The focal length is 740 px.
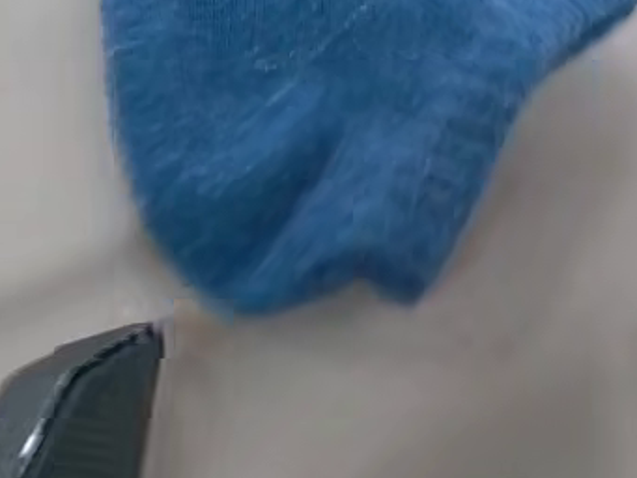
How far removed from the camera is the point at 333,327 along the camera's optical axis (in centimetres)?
11.1

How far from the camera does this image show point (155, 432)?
4.13 inches

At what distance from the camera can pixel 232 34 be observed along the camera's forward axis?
114 millimetres

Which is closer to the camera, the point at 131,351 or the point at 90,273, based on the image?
the point at 131,351

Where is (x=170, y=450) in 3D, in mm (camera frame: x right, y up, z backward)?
(-21, -30, -104)

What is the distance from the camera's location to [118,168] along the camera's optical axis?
0.12 m

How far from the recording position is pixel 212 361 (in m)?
0.11

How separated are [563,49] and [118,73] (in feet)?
0.22

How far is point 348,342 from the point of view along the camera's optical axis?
11.0 centimetres

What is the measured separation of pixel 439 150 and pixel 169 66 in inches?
1.71

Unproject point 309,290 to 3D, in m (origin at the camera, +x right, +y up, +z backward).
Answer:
(-0.001, -0.007, -0.101)

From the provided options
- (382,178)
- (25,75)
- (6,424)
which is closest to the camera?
(6,424)

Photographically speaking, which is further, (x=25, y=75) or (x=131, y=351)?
(x=25, y=75)

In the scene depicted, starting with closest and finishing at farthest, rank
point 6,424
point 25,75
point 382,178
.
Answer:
point 6,424, point 382,178, point 25,75

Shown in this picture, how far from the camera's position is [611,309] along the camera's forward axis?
0.11m

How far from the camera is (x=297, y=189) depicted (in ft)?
0.34

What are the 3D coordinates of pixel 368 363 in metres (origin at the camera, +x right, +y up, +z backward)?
(0.008, -0.019, -0.109)

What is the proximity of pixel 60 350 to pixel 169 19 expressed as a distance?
5.8 centimetres

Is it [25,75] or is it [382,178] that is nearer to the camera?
[382,178]

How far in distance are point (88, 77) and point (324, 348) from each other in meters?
0.06

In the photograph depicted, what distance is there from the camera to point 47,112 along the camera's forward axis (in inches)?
4.93

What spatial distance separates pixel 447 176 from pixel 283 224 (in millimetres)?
23

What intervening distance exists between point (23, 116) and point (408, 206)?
0.228 feet
